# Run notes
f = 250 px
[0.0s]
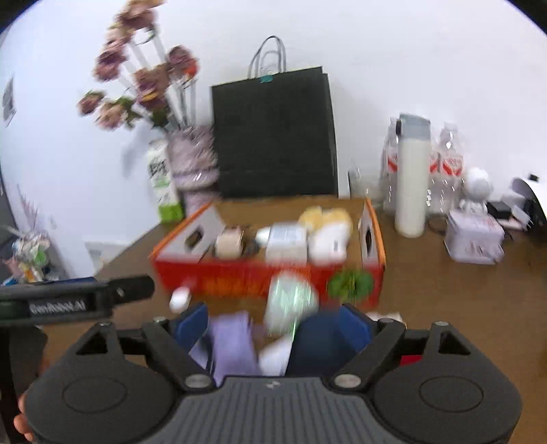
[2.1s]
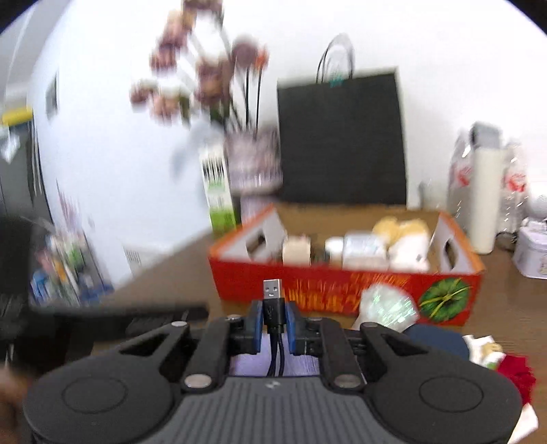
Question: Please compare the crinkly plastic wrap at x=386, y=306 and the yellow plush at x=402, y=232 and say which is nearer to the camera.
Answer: The crinkly plastic wrap

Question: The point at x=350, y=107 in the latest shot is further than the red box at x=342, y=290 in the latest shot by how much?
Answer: 143 mm

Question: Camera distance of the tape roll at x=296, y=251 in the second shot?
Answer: 388 mm

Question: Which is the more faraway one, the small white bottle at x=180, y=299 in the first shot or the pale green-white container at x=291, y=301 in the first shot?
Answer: The small white bottle

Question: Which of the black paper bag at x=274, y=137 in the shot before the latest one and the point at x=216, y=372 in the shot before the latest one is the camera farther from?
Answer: The black paper bag at x=274, y=137 in the shot before the latest one

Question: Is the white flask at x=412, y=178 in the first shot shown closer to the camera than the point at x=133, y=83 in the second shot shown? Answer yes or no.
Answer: Yes

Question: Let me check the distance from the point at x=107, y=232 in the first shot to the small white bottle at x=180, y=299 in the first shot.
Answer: 873 mm

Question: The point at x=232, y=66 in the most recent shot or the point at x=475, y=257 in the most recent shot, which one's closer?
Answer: The point at x=475, y=257 in the most recent shot

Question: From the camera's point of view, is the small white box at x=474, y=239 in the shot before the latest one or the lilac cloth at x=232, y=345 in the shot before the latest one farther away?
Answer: The small white box

